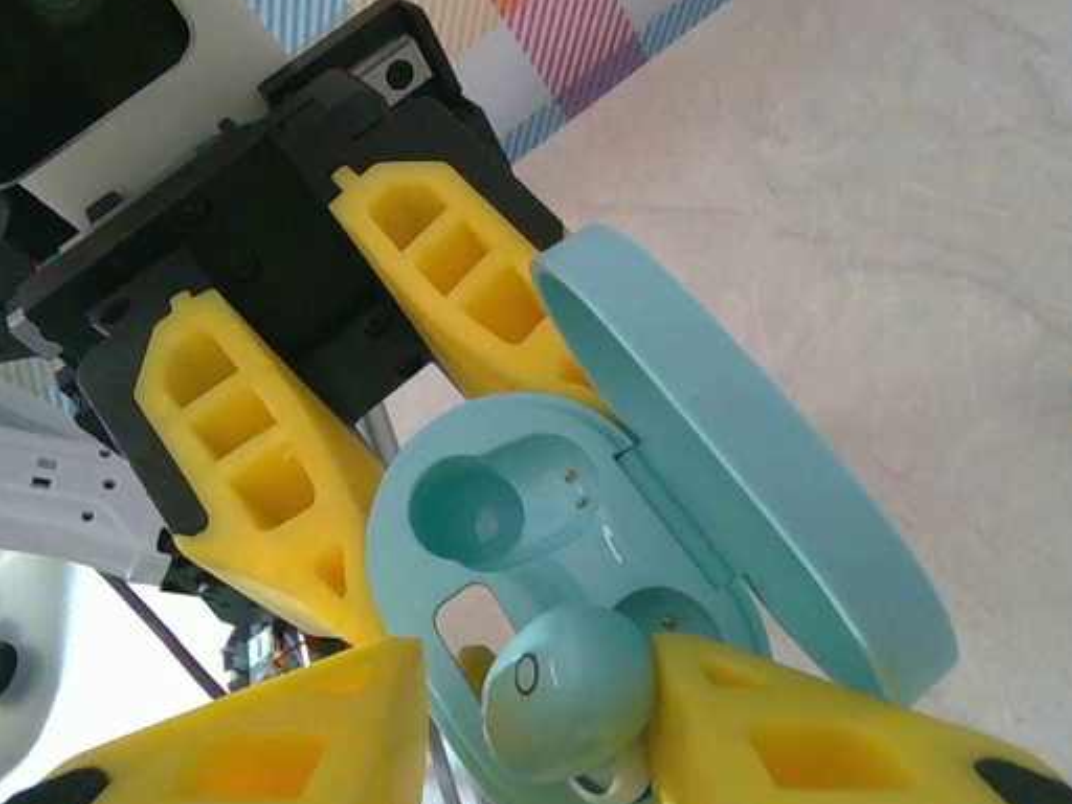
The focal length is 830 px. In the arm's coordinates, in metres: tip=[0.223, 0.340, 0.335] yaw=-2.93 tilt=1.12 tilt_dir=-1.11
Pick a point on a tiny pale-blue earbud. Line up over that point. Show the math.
Tiny pale-blue earbud: at (566, 700)
Going straight down, the gripper lands at: (535, 679)
Error right in the image ≈ 0.008 m
Error up in the image ≈ -0.005 m
Image right, in the arm's axes = (cos(yaw), sin(yaw)) = (cos(-2.93), sin(-2.93)) = (-0.978, -0.210)
Image up, in the arm's axes = (-sin(yaw), cos(yaw)) = (0.210, -0.978)
Move = error right * image right + error up * image up = 0.008 * (-0.978, -0.210) + (-0.005) * (0.210, -0.978) = (-0.009, 0.003) m
Goal = tip + move = (0.223, 0.340) + (-0.009, 0.003) = (0.214, 0.343) m
Length of the move = sqrt((-0.009)^2 + 0.003^2) = 0.009 m
Lined up already (within 0.02 m)? 0.009 < 0.02, so yes
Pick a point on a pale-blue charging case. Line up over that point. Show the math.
Pale-blue charging case: at (706, 501)
Going straight down, the gripper lands at: (535, 679)
Error right in the image ≈ 0.022 m
Error up in the image ≈ 0.018 m
Image right, in the arm's axes = (cos(yaw), sin(yaw)) = (cos(-2.93), sin(-2.93)) = (-0.978, -0.210)
Image up, in the arm's axes = (-sin(yaw), cos(yaw)) = (0.210, -0.978)
Move = error right * image right + error up * image up = 0.022 * (-0.978, -0.210) + 0.018 * (0.210, -0.978) = (-0.018, -0.022) m
Goal = tip + move = (0.223, 0.340) + (-0.018, -0.022) = (0.205, 0.318) m
Length of the move = sqrt((-0.018)^2 + (-0.022)^2) = 0.028 m
Lined up already (within 0.02 m)? 0.028 >= 0.02, so no
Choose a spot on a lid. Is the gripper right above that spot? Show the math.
Lid: at (756, 480)
Going straight down, the gripper lands at: (535, 679)
Error right in the image ≈ 0.032 m
Error up in the image ≈ 0.009 m
Image right, in the arm's axes = (cos(yaw), sin(yaw)) = (cos(-2.93), sin(-2.93)) = (-0.978, -0.210)
Image up, in the arm's axes = (-sin(yaw), cos(yaw)) = (0.210, -0.978)
Move = error right * image right + error up * image up = 0.032 * (-0.978, -0.210) + 0.009 * (0.210, -0.978) = (-0.029, -0.016) m
Goal = tip + move = (0.223, 0.340) + (-0.029, -0.016) = (0.194, 0.324) m
Length of the move = sqrt((-0.029)^2 + (-0.016)^2) = 0.033 m
Lined up (within 0.02 m)? 0.033 >= 0.02, so no
